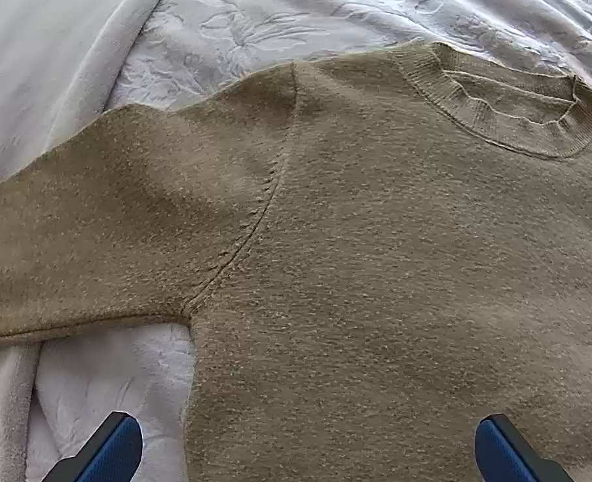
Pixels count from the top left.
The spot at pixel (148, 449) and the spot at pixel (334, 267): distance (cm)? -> Around 13.9 cm
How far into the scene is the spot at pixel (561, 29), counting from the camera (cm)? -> Around 26.7 cm
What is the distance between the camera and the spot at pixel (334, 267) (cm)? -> Around 21.2 cm
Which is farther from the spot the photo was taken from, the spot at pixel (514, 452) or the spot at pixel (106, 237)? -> The spot at pixel (106, 237)
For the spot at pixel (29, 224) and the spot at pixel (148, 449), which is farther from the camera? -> The spot at pixel (29, 224)
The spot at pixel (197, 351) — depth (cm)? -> Around 19.4 cm
